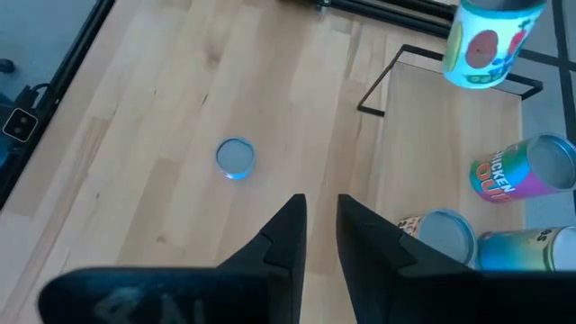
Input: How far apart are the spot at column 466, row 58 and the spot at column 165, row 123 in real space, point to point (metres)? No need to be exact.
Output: 0.45
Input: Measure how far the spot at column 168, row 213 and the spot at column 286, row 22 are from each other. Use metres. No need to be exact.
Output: 0.44
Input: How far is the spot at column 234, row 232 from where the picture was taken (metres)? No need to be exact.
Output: 0.47
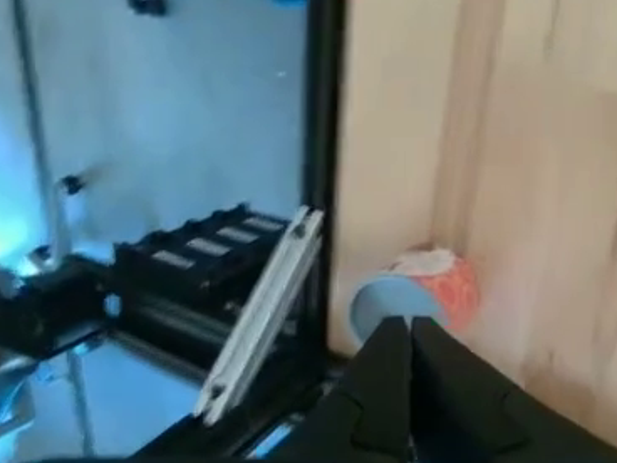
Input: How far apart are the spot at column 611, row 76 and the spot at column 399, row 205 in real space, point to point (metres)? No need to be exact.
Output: 0.14
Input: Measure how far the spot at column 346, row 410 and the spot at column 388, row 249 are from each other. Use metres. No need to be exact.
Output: 0.31
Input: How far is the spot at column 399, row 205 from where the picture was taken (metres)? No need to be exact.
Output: 0.35
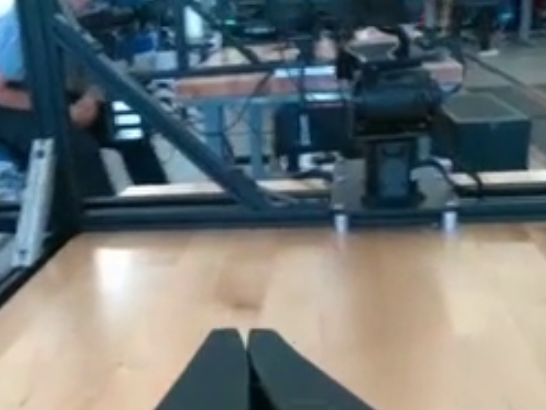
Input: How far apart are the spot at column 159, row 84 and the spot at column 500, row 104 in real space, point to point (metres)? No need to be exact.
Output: 1.55
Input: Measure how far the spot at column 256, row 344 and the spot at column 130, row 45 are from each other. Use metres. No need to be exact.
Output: 2.44
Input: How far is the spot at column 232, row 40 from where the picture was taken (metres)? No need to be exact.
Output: 2.45
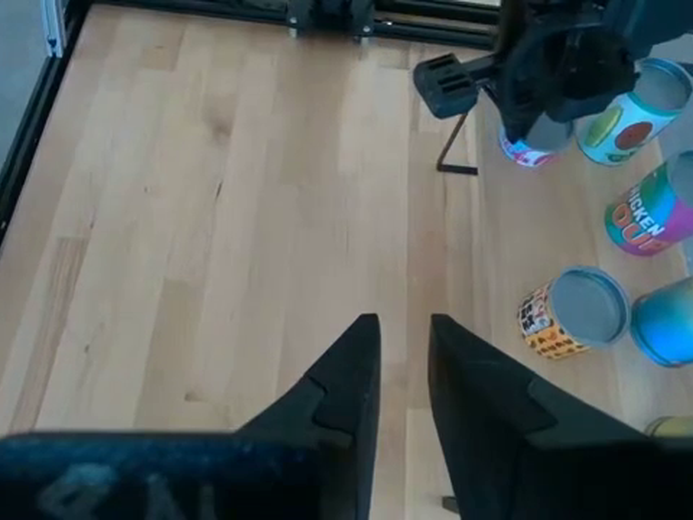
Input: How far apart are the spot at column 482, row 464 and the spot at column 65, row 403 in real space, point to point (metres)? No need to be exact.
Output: 0.53
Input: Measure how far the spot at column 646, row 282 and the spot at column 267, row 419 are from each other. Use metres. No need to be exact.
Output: 0.47
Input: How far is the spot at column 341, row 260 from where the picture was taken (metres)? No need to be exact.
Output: 0.57
